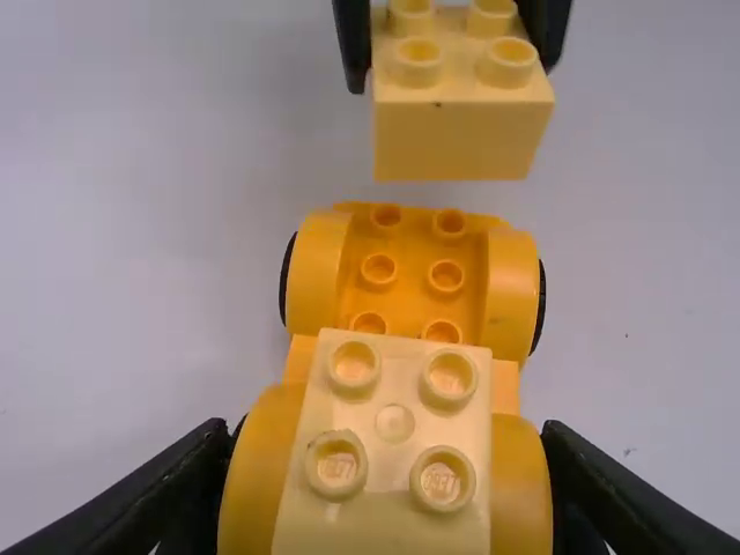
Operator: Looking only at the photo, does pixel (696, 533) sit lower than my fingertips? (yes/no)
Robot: yes
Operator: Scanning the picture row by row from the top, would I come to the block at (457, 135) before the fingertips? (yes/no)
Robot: yes
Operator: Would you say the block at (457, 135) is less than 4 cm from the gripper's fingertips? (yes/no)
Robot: no
